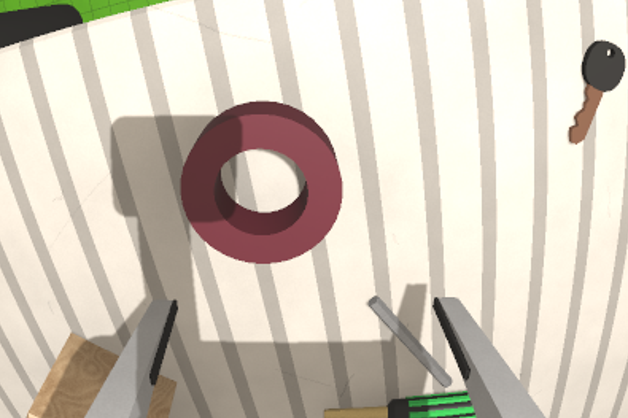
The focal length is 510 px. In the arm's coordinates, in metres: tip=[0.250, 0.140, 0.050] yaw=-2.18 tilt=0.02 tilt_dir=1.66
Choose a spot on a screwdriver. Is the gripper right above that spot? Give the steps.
Screwdriver: at (410, 410)
Where the gripper would land: (304, 261)
Offset right in the picture ~ 0.052 m
Offset up in the picture ~ -0.080 m
Picture right, in the arm's axes = (cos(yaw), sin(yaw)) = (cos(-2.18), sin(-2.18)) = (-0.572, -0.820)
Picture up, in the arm's axes = (-sin(yaw), cos(yaw)) = (0.820, -0.572)
Move = offset right * picture right + offset up * picture up = 0.052 * (-0.572, -0.820) + (-0.080) * (0.820, -0.572) = (-0.095, 0.003) m
Goal = tip + move = (0.250, 0.140) + (-0.095, 0.003) = (0.155, 0.143) m
Length of the move = sqrt((-0.095)**2 + 0.003**2) = 0.095 m
Lined up (within 0.02 m)? 0.095 >= 0.02, so no
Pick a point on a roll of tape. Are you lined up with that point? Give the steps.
Roll of tape: at (247, 224)
Where the gripper would land: (304, 261)
Offset right in the picture ~ -0.021 m
Offset up in the picture ~ 0.023 m
Picture right, in the arm's axes = (cos(yaw), sin(yaw)) = (cos(-2.18), sin(-2.18)) = (-0.572, -0.820)
Picture up, in the arm's axes = (-sin(yaw), cos(yaw)) = (0.820, -0.572)
Move = offset right * picture right + offset up * picture up = -0.021 * (-0.572, -0.820) + 0.023 * (0.820, -0.572) = (0.031, 0.004) m
Goal = tip + move = (0.250, 0.140) + (0.031, 0.004) = (0.281, 0.144) m
Length of the move = sqrt(0.031**2 + 0.004**2) = 0.031 m
Lined up (within 0.02 m)? 0.031 >= 0.02, so no
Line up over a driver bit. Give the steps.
Driver bit: at (409, 340)
Where the gripper would land: (304, 261)
Offset right in the picture ~ 0.047 m
Offset up in the picture ~ -0.040 m
Picture right, in the arm's axes = (cos(yaw), sin(yaw)) = (cos(-2.18), sin(-2.18)) = (-0.572, -0.820)
Picture up, in the arm's axes = (-sin(yaw), cos(yaw)) = (0.820, -0.572)
Move = offset right * picture right + offset up * picture up = 0.047 * (-0.572, -0.820) + (-0.040) * (0.820, -0.572) = (-0.060, -0.016) m
Goal = tip + move = (0.250, 0.140) + (-0.060, -0.016) = (0.190, 0.124) m
Length of the move = sqrt((-0.060)**2 + (-0.016)**2) = 0.062 m
Already lined up (within 0.02 m)? 0.062 >= 0.02, so no
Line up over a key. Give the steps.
Key: at (598, 83)
Where the gripper would land: (304, 261)
Offset right in the picture ~ 0.115 m
Offset up in the picture ~ 0.076 m
Picture right, in the arm's axes = (cos(yaw), sin(yaw)) = (cos(-2.18), sin(-2.18)) = (-0.572, -0.820)
Picture up, in the arm's axes = (-sin(yaw), cos(yaw)) = (0.820, -0.572)
Move = offset right * picture right + offset up * picture up = 0.115 * (-0.572, -0.820) + 0.076 * (0.820, -0.572) = (-0.003, -0.138) m
Goal = tip + move = (0.250, 0.140) + (-0.003, -0.138) = (0.247, 0.002) m
Length of the move = sqrt((-0.003)**2 + (-0.138)**2) = 0.138 m
Already lined up (within 0.02 m)? 0.138 >= 0.02, so no
